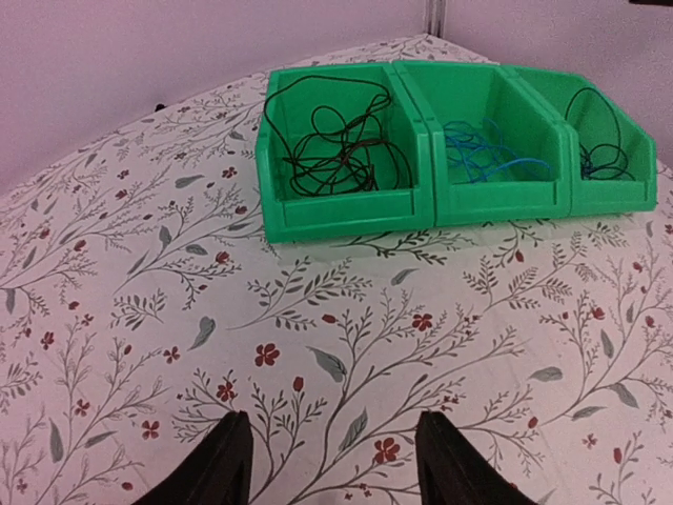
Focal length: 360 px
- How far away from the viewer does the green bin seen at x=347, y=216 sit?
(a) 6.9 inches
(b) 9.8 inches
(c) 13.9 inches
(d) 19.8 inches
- (b) 9.8 inches
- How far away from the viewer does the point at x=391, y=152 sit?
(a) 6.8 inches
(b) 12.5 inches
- (b) 12.5 inches
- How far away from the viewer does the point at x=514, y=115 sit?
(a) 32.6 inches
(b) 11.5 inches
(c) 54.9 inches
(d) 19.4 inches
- (b) 11.5 inches
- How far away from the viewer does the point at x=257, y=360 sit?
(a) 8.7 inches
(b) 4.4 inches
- (a) 8.7 inches
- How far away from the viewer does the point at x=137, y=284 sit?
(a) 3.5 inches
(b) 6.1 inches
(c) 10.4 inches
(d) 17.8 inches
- (c) 10.4 inches
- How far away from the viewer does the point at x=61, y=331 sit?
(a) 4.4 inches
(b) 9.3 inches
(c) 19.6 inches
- (b) 9.3 inches
